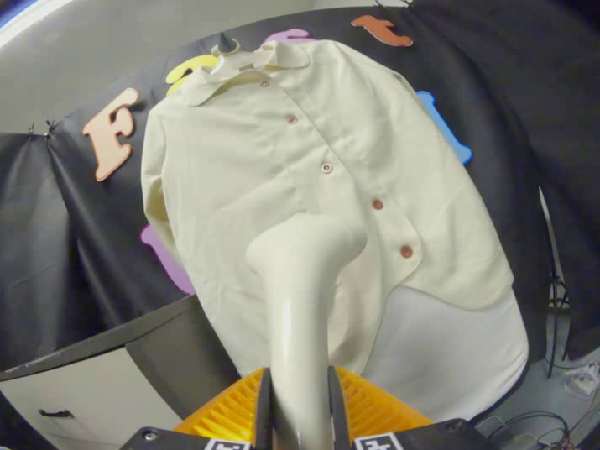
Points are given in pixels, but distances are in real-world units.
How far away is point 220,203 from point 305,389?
28.0 cm

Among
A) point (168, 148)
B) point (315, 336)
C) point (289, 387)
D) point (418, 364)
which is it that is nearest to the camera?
point (289, 387)

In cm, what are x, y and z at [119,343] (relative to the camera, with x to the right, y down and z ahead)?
(-16.1, 11.4, 18.2)

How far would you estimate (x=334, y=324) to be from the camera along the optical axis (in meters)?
0.297

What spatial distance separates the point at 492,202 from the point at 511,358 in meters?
0.531

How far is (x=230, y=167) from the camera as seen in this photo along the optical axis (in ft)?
1.150

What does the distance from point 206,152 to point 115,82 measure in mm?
923

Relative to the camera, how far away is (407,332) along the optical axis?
295 mm

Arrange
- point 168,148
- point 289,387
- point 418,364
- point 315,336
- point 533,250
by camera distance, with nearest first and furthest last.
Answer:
point 289,387 → point 315,336 → point 418,364 → point 168,148 → point 533,250

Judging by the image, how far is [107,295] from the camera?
0.636 meters

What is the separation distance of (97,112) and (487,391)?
1.365 m

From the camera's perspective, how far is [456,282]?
0.295 meters

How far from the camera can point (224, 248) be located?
12.76 inches

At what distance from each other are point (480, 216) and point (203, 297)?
1.224 feet

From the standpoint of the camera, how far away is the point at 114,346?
0.180 meters

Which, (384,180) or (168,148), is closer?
(384,180)

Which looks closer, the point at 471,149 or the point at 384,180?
the point at 384,180

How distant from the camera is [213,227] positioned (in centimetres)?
33.2

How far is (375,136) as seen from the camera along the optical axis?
350 mm

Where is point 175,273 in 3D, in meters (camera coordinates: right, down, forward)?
(-0.349, 0.147, 0.705)

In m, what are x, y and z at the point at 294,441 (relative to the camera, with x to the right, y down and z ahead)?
(-0.003, 0.112, 0.087)

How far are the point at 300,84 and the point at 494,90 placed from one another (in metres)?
0.774

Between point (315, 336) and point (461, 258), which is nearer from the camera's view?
point (315, 336)
